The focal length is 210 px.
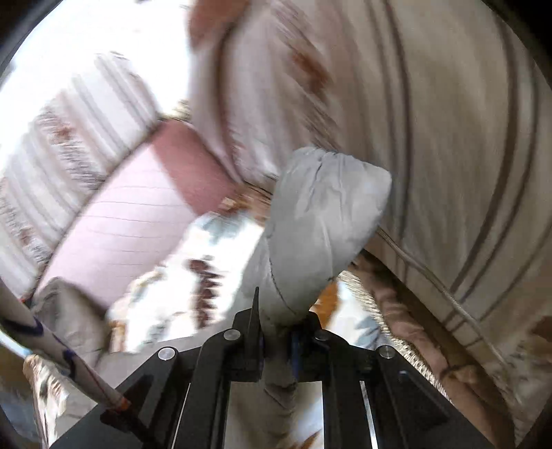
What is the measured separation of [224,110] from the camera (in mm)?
338

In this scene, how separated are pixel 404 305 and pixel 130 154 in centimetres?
58.3

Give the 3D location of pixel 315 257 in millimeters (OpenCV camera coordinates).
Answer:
(15, 7, 72)

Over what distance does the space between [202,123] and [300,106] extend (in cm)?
31.3

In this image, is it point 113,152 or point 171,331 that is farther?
point 113,152

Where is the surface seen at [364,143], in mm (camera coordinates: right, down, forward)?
(67, -70, 134)

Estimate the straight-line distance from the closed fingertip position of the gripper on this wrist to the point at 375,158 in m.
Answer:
0.120

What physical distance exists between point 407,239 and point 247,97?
26.8 cm

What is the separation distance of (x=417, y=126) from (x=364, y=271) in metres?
0.185

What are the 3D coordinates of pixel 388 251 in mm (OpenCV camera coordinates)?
(109, 12, 177)

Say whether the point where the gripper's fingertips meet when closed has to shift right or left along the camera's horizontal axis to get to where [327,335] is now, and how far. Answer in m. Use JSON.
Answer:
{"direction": "right", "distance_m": 0.021}

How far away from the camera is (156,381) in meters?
0.048

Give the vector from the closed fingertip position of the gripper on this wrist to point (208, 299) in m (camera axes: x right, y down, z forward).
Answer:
(-0.100, 0.056, 0.175)

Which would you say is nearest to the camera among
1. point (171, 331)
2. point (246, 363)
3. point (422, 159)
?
point (246, 363)

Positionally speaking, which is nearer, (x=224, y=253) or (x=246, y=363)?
(x=246, y=363)

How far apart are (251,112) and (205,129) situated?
189 mm

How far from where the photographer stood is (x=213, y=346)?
6.8 cm

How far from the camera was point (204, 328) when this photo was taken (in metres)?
0.277

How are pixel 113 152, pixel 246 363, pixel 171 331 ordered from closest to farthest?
pixel 246 363 < pixel 171 331 < pixel 113 152

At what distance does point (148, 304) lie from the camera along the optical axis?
35.9cm

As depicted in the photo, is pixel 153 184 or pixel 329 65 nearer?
pixel 329 65

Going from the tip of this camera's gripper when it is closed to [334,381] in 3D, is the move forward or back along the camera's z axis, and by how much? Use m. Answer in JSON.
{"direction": "back", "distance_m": 0.078}

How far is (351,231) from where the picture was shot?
0.228ft

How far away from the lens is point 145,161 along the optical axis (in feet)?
1.262

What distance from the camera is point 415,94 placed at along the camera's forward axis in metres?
0.074

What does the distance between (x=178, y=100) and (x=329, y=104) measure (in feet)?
1.741

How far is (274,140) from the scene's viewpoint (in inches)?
9.97
